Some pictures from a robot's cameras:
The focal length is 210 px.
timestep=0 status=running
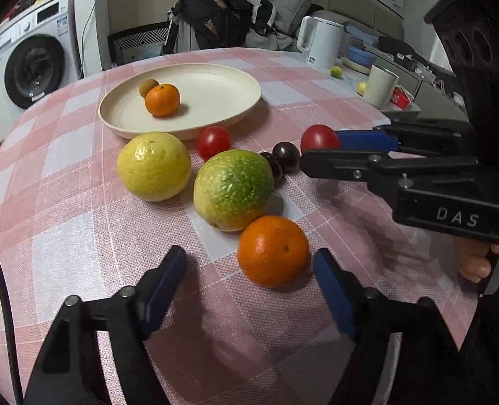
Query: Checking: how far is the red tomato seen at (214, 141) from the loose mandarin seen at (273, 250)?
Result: About 9.7cm apart.
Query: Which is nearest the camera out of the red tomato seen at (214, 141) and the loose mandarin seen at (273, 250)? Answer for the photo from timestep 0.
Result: Looks like the loose mandarin.
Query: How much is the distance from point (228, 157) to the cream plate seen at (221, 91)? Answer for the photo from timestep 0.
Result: Looks like 18.5cm.
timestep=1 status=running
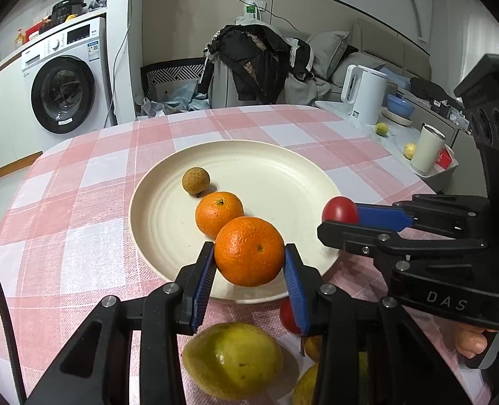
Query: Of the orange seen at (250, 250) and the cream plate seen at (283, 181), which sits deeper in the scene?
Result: I think the cream plate.
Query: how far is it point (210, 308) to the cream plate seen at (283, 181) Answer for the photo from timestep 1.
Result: Roughly 15.6cm.
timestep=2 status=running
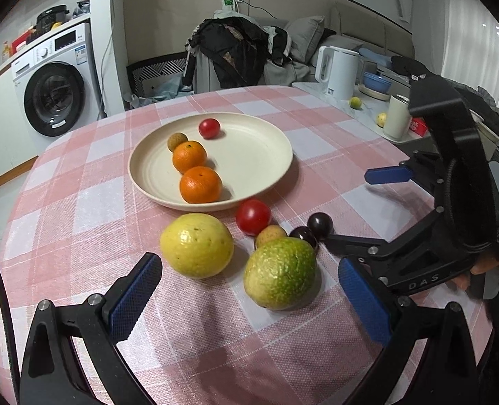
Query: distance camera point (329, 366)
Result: Estimated at 10.7cm.
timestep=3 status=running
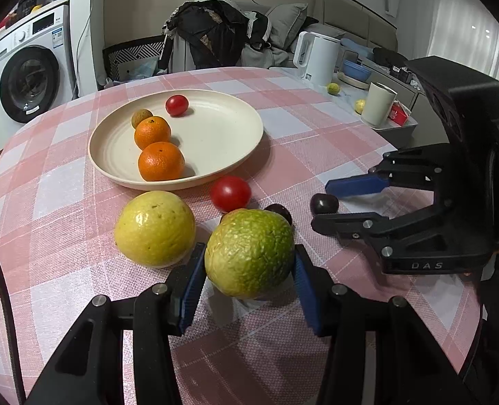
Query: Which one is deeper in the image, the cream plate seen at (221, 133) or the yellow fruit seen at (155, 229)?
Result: The cream plate is the more distant one.
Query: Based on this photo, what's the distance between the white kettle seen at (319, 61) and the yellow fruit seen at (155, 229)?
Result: 85.5cm or so.
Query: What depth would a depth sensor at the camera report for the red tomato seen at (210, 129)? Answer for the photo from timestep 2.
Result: Maybe 27.7cm.
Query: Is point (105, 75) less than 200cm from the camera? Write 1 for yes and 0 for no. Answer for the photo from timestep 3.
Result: 1
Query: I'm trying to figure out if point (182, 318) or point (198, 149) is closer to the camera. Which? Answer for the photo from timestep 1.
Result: Point (182, 318) is closer.
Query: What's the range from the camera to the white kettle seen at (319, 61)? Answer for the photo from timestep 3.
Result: 65.9cm or so.
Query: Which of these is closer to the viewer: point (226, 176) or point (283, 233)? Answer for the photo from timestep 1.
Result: It looks like point (283, 233) is nearer.
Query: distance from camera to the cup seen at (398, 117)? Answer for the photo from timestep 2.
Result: Somewhere near 46.9cm.
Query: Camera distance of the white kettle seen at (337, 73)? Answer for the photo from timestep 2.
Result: About 67.2cm.
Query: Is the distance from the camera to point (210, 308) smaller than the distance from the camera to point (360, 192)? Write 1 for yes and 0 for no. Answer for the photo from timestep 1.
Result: 1
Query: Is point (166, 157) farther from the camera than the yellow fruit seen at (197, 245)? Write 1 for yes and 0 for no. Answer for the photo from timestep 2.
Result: 1
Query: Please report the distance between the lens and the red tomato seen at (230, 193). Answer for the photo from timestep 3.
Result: Somewhere near 14.4cm.
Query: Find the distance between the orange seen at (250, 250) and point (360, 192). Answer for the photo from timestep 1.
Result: I'd say 20.3cm.
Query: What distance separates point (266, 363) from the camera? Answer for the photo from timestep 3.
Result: The camera is 10.0cm from point (266, 363).
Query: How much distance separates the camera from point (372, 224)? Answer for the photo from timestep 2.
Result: Point (372, 224) sits about 19.7cm away.
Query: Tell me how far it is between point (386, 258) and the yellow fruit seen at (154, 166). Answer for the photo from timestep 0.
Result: Approximately 17.9cm.
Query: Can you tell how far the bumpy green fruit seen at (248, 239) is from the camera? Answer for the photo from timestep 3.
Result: It's roughly 9.8cm from the lens.
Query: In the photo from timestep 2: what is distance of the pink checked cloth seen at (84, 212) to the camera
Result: Depth: 19.2cm.
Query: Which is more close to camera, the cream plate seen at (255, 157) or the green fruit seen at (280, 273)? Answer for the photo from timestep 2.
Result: Should be the green fruit.
